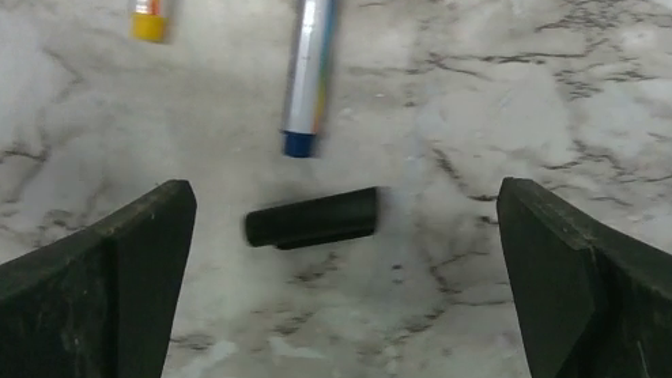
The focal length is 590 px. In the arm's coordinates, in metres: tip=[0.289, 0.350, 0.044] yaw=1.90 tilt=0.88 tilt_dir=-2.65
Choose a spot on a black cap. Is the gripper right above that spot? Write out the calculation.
Black cap: at (332, 218)
Where the gripper would land: (369, 179)
Offset right in the image: about -0.010 m
Offset up in the image: about -0.010 m
Image right, in the arm's axes = (cos(yaw), sin(yaw)) = (cos(1.90), sin(1.90)) = (-0.323, 0.946)
Image up, in the arm's axes = (-sin(yaw), cos(yaw)) = (-0.946, -0.323)
Move = offset right * image right + offset up * image up = -0.010 * (-0.323, 0.946) + (-0.010) * (-0.946, -0.323) = (0.013, -0.006) m
New position = tip + move = (0.289, 0.350) + (0.013, -0.006) = (0.302, 0.344) m
Length of the move = sqrt(0.013^2 + (-0.006)^2) = 0.014 m
Lined up (within 0.02 m)? 0.014 < 0.02, so yes
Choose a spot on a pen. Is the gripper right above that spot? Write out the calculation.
Pen: at (308, 82)
Where the gripper would land: (369, 179)
Offset right in the image: about -0.015 m
Offset up in the image: about 0.030 m
Image right, in the arm's axes = (cos(yaw), sin(yaw)) = (cos(1.90), sin(1.90)) = (-0.323, 0.946)
Image up, in the arm's axes = (-sin(yaw), cos(yaw)) = (-0.946, -0.323)
Move = offset right * image right + offset up * image up = -0.015 * (-0.323, 0.946) + 0.030 * (-0.946, -0.323) = (-0.024, -0.024) m
New position = tip + move = (0.289, 0.350) + (-0.024, -0.024) = (0.265, 0.326) m
Length of the move = sqrt((-0.024)^2 + (-0.024)^2) = 0.034 m
Lined up (within 0.02 m)? 0.034 >= 0.02, so no
